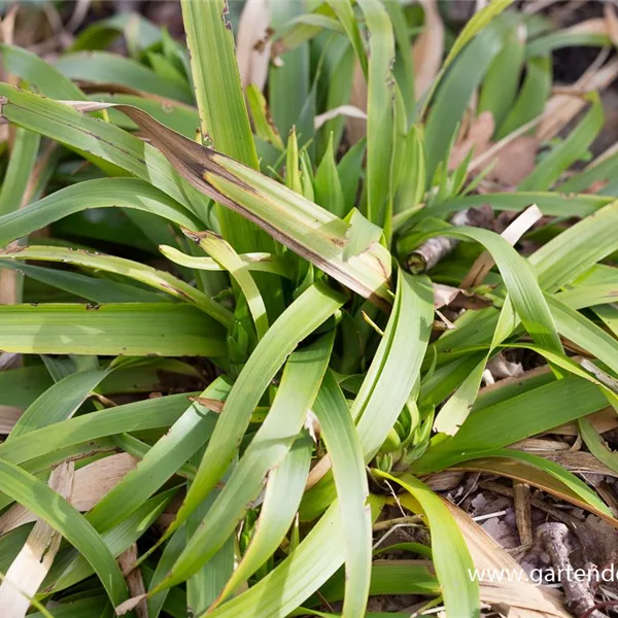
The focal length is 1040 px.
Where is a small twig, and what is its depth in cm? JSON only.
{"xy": [435, 248], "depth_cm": 59.1}
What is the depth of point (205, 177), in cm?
50.4
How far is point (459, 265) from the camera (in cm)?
60.5
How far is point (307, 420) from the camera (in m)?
0.49
